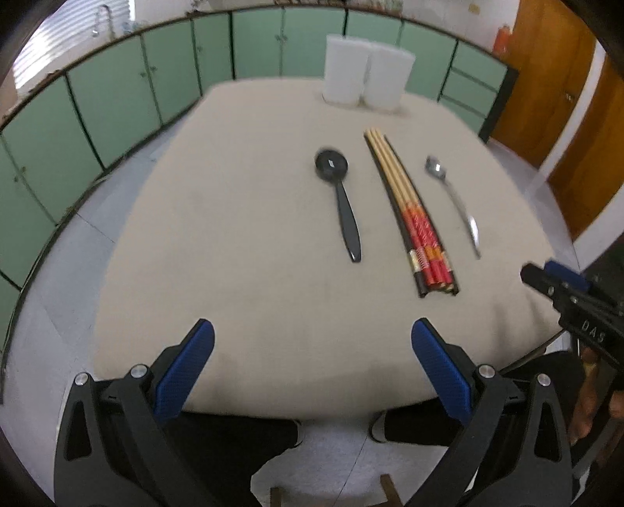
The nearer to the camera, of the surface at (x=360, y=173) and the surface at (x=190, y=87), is the surface at (x=360, y=173).
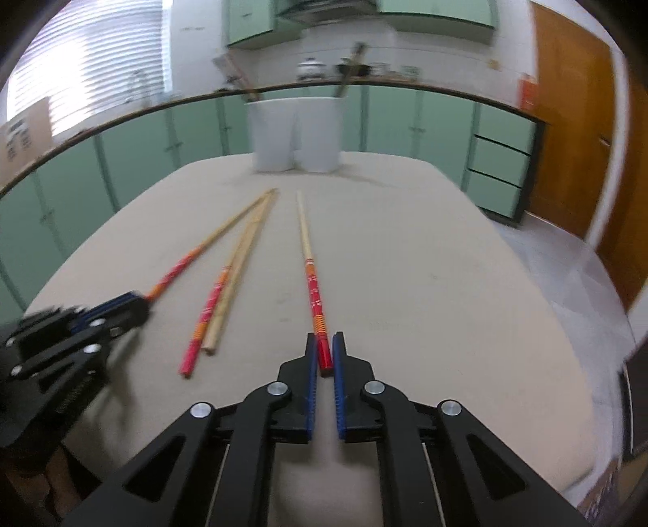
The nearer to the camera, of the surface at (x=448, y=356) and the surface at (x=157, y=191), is the surface at (x=448, y=356).
